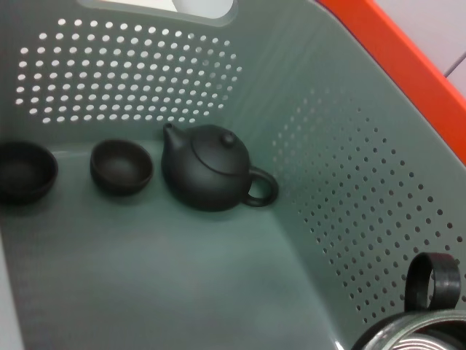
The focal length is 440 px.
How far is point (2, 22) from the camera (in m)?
0.254
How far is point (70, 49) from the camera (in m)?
0.288
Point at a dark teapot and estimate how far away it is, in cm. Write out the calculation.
Location: (210, 170)
Opposite edges: (162, 165), (261, 170)
Span in the image = √((261 − 162)² + (170 − 165)²) = 99 px
True span ≈ 8.6 cm
Depth = focal length × true span / span in the image = 440 × 8.6 / 99 = 38.2 cm
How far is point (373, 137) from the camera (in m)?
0.319
